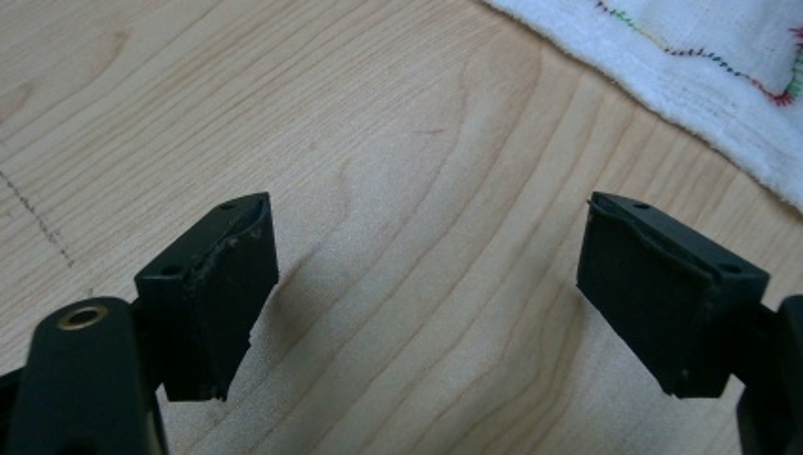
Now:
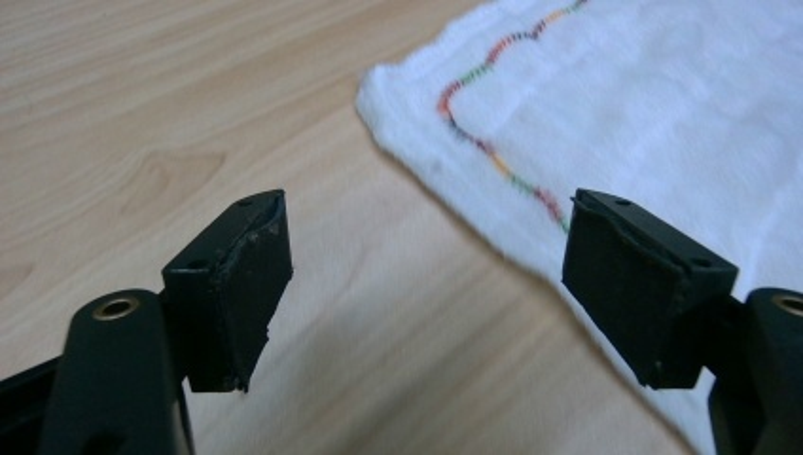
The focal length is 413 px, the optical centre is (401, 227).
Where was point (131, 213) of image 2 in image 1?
out of view
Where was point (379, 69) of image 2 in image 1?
out of view
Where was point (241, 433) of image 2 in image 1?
[178, 55]
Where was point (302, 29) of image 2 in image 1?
out of view
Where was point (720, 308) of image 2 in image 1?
on the gripper
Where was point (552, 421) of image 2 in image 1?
[418, 25]
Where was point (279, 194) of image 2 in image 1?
on the gripper
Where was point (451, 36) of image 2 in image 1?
out of view
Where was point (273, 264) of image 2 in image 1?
on the gripper
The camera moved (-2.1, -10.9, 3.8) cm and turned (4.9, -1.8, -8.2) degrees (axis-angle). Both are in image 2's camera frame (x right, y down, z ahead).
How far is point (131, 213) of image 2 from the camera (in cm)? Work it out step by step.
Same point in image 1: out of view, so can't triangulate
Estimated depth ≈ 13.6 cm
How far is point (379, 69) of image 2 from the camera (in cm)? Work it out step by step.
Same point in image 1: out of view, so can't triangulate
Estimated depth ≈ 17.5 cm
